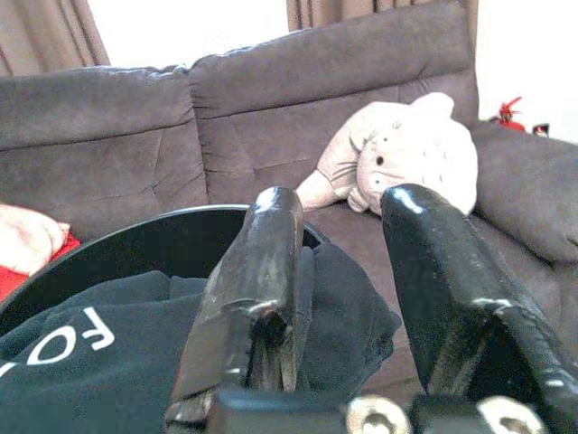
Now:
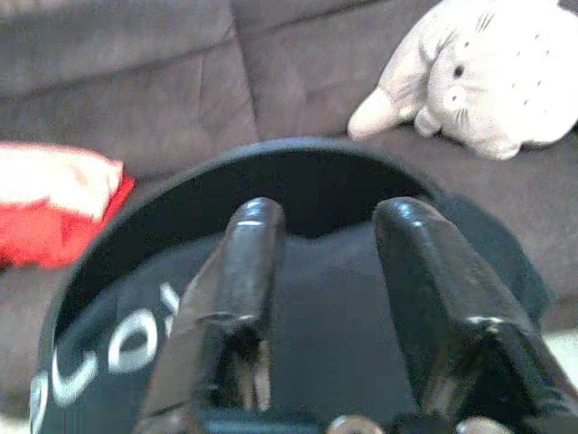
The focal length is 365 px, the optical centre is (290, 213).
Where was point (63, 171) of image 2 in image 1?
[5, 228]
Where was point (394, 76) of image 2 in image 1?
[329, 161]
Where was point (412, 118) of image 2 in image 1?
[345, 197]
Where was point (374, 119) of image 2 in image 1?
[312, 197]
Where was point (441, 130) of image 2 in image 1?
[369, 208]
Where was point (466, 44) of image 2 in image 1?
[385, 140]
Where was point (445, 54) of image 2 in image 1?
[369, 147]
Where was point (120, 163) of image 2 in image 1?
[67, 224]
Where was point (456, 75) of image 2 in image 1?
[378, 163]
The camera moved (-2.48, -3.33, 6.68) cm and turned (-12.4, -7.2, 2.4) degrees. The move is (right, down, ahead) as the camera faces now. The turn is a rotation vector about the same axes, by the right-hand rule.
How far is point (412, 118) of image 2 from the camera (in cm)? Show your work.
In image 1: (345, 197)
Lens distortion: small
With the camera's turn undone = (345, 197) rotated by (12.4, 7.2, -2.4) degrees = (394, 111)
Parallax in x = 394 - 412 = -18 px
Pixels from centre = 394 - 290 = 104 px
Depth = (focal length · move right - pixels from centre · move ahead) / parallax = (365 · (-2.48) - 104 · 6.68) / (-18) = (-905.2 - 694.72) / (-18) = -1599.92 / (-18) = 88.9 cm
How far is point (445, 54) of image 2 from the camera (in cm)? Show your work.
In image 1: (369, 147)
Lens distortion: small
With the camera's turn undone = (369, 147) rotated by (12.4, 7.2, -2.4) degrees = (421, 52)
Parallax in x = 421 - 445 = -24 px
Pixels from centre = 421 - 290 = 131 px
Depth = (focal length · move right - pixels from centre · move ahead) / parallax = (365 · (-2.48) - 131 · 6.68) / (-24) = (-905.2 - 875.08) / (-24) = -1780.28 / (-24) = 74.2 cm
